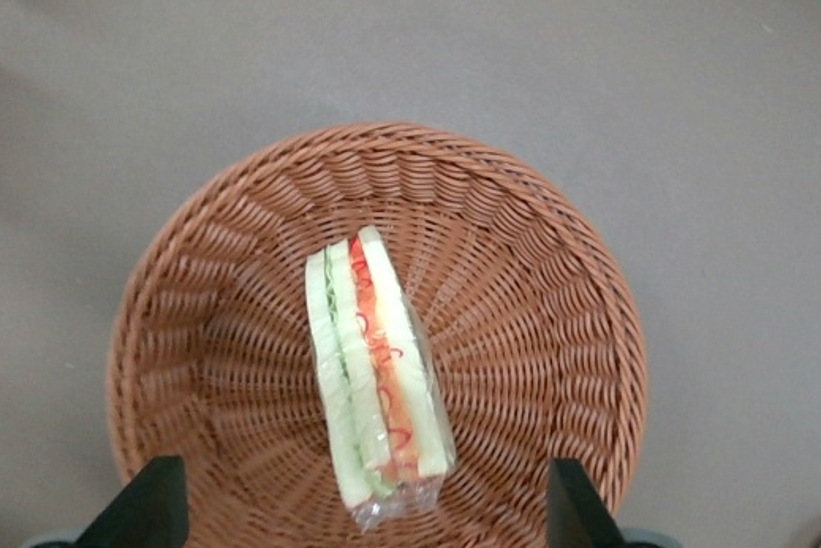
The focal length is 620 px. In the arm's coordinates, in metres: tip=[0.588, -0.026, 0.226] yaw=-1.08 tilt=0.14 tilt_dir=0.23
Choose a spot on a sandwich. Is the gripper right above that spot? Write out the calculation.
Sandwich: pixel (375, 366)
Spot straight below the gripper: (379, 380)
Offset right in the image ≈ -0.002 m
Offset up in the image ≈ 0.005 m
Image right, in the arm's axes = (cos(yaw), sin(yaw)) = (cos(-1.08), sin(-1.08)) = (0.471, -0.882)
Image up, in the arm's axes = (-sin(yaw), cos(yaw)) = (0.882, 0.471)
Move = offset right × image right + offset up × image up = -0.002 × (0.471, -0.882) + 0.005 × (0.882, 0.471) = (0.003, 0.004) m
Goal = tip + move = (0.588, -0.026) + (0.003, 0.004) = (0.591, -0.022) m
Length of the move = √(0.003² + 0.004²) = 0.005 m
Lined up (within 0.02 m)? 0.005 < 0.02, so yes
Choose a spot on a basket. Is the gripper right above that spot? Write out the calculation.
Basket: pixel (540, 295)
Spot straight below the gripper: (379, 380)
Offset right in the image ≈ 0.096 m
Offset up in the image ≈ 0.031 m
Image right, in the arm's axes = (cos(yaw), sin(yaw)) = (cos(-1.08), sin(-1.08)) = (0.471, -0.882)
Image up, in the arm's axes = (-sin(yaw), cos(yaw)) = (0.882, 0.471)
Move = offset right × image right + offset up × image up = 0.096 × (0.471, -0.882) + 0.031 × (0.882, 0.471) = (0.073, -0.070) m
Goal = tip + move = (0.588, -0.026) + (0.073, -0.070) = (0.661, -0.096) m
Length of the move = √(0.073² + (-0.070)²) = 0.101 m
Lined up (within 0.02 m)? 0.101 ≥ 0.02, so no
